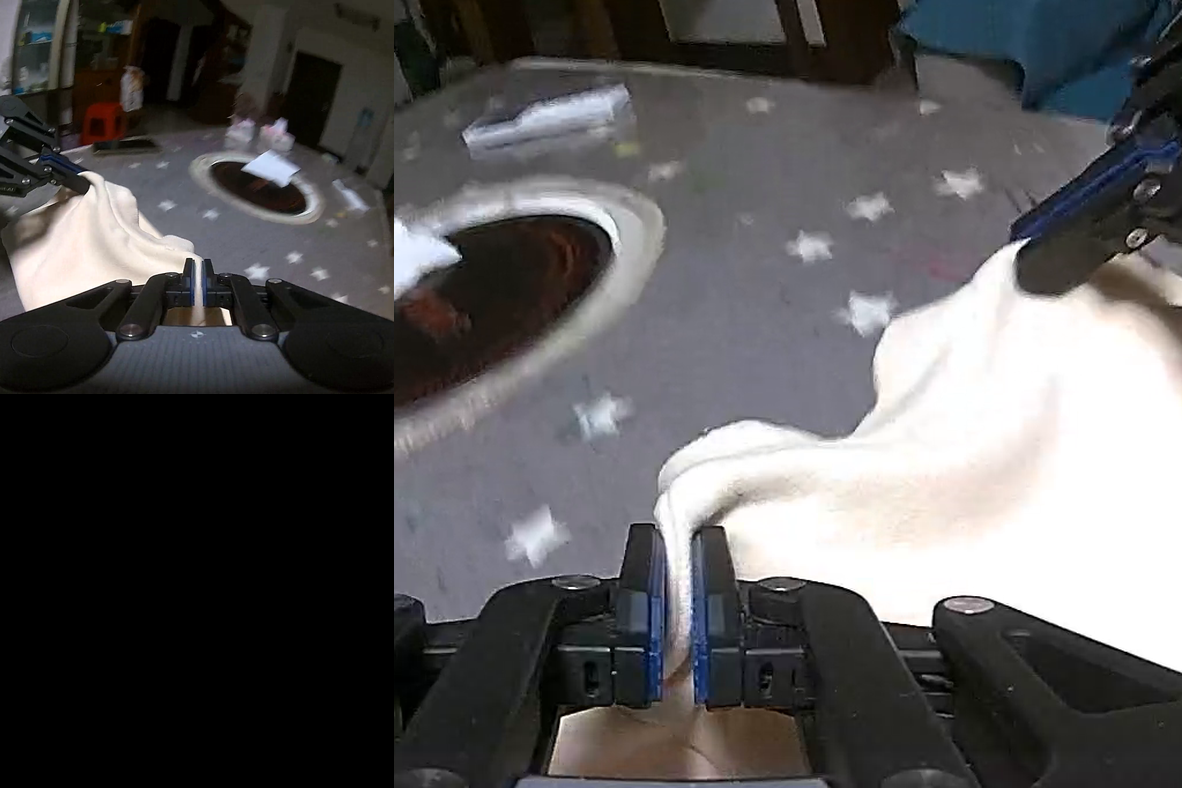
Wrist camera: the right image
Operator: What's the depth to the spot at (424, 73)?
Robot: approx. 414.8cm
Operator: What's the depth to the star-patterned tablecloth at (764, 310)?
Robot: approx. 39.1cm
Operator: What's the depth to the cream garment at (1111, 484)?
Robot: approx. 19.7cm
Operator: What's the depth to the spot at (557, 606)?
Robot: approx. 10.1cm
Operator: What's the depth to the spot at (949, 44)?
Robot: approx. 122.6cm
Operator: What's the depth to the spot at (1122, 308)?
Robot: approx. 23.0cm
